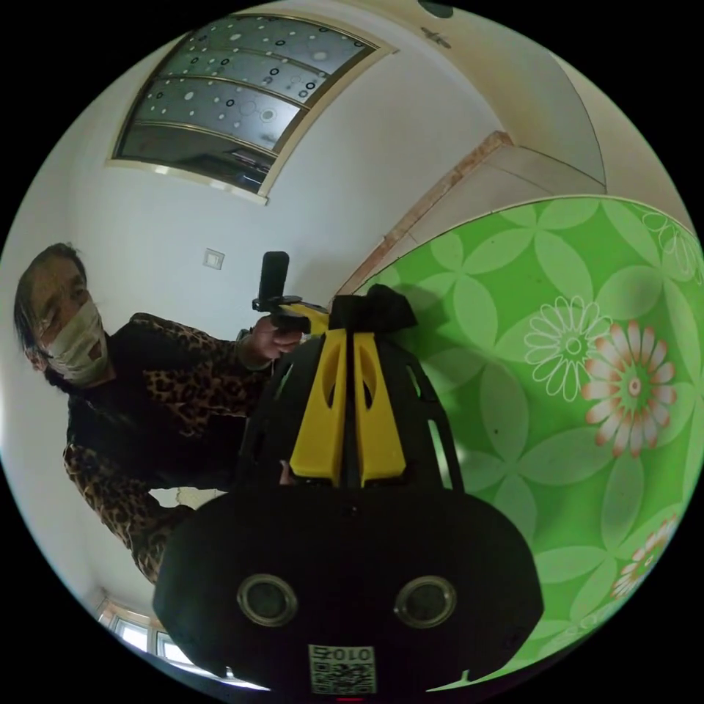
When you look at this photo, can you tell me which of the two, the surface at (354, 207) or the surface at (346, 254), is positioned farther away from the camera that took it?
the surface at (346, 254)

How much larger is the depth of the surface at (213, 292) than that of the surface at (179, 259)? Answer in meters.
0.36 meters

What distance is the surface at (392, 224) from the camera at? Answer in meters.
1.42 meters

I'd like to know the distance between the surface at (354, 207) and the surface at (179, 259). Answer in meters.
1.50 meters

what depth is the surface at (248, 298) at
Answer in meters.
1.75 meters

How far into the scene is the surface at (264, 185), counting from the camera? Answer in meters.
1.01 meters

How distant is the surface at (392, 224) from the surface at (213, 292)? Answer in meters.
1.69 meters

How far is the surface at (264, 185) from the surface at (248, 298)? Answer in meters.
1.02 meters

